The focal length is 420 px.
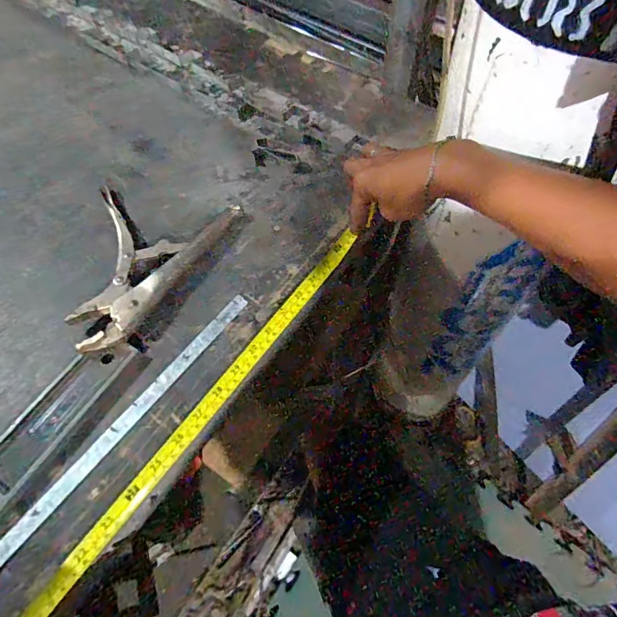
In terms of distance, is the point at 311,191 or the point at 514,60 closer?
the point at 514,60

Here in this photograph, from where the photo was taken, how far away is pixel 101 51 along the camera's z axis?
64.1cm

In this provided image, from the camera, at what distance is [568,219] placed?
0.298 metres

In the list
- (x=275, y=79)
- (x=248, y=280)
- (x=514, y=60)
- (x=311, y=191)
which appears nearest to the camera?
(x=514, y=60)

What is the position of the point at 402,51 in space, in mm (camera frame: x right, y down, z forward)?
(134, -369, 547)

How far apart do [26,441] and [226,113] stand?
45.6cm

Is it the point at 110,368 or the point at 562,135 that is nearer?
the point at 562,135

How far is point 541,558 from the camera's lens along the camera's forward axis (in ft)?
3.327

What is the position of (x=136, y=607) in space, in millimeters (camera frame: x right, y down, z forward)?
(-331, 578, 927)

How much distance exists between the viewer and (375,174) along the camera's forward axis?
0.395 meters

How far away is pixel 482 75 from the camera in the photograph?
0.340 m

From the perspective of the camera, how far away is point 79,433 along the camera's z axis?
0.401 metres

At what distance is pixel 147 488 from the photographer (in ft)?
1.278

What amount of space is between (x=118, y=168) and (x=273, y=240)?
236 mm

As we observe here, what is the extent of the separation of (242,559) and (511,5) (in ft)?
3.734

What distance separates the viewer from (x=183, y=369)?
430mm

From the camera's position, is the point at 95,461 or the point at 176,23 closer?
the point at 95,461

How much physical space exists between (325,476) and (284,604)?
27.0 cm

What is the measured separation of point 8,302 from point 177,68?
412mm

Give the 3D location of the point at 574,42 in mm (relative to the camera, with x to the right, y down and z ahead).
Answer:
(196, -196, 270)

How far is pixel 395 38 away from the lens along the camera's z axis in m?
0.540

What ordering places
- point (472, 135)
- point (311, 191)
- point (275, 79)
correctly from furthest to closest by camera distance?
1. point (275, 79)
2. point (311, 191)
3. point (472, 135)

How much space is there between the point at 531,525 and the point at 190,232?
1078 mm
